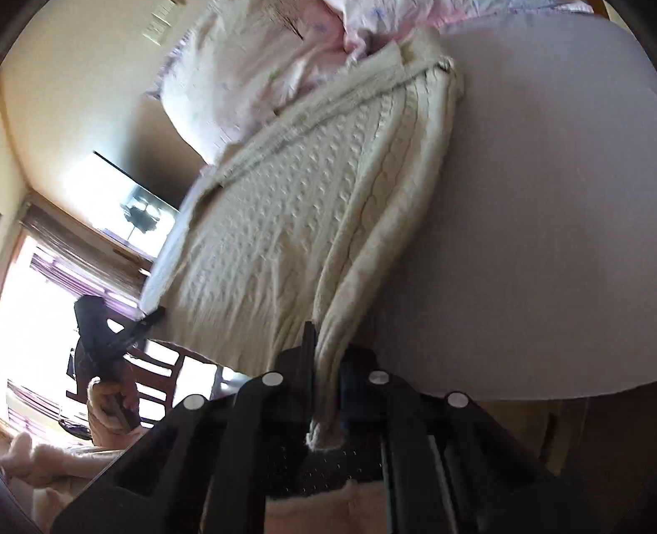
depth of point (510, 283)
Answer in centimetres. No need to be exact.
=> Measured from the camera, point (510, 283) is 10 centimetres away.
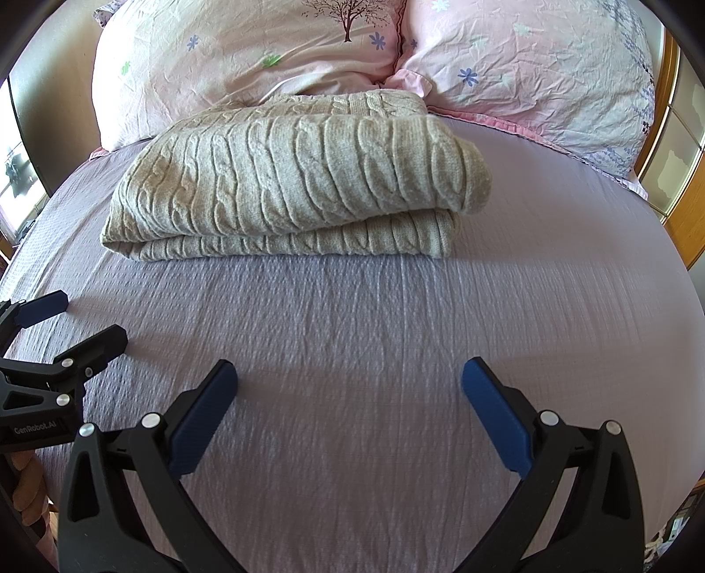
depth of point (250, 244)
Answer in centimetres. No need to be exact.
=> Measured from the camera, point (250, 244) is 16 centimetres away.
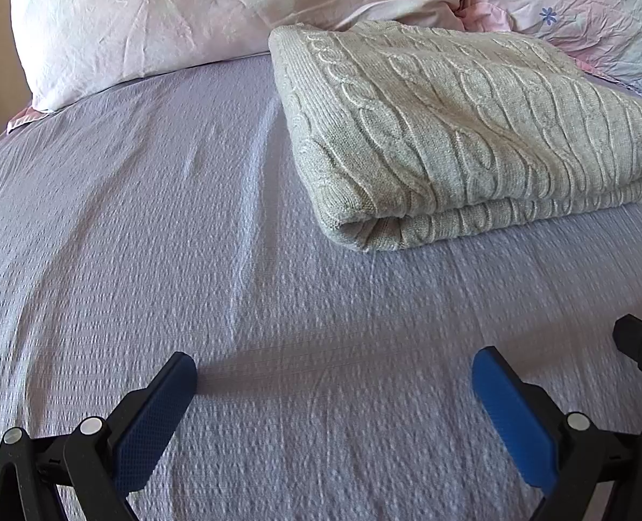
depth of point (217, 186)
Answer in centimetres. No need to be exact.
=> Measured from the camera, point (217, 186) is 17 centimetres away.
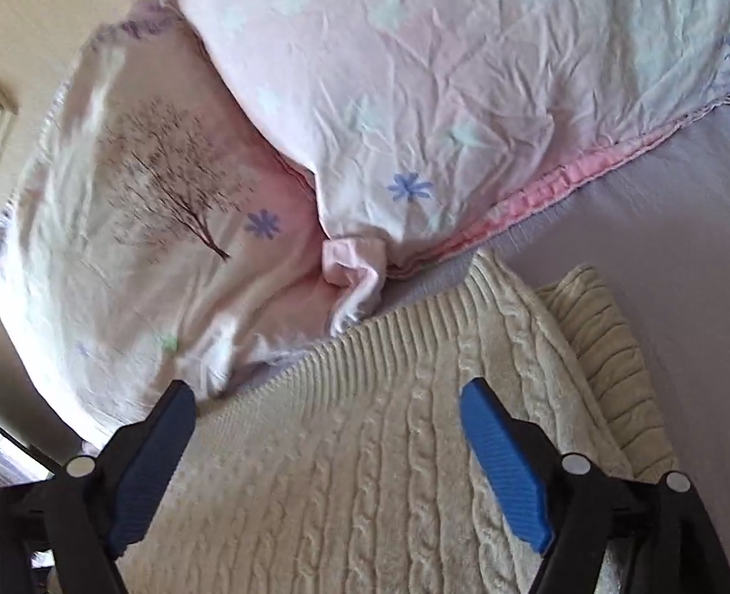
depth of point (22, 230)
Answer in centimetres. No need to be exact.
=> Measured from the camera, point (22, 230) is 29 centimetres away.
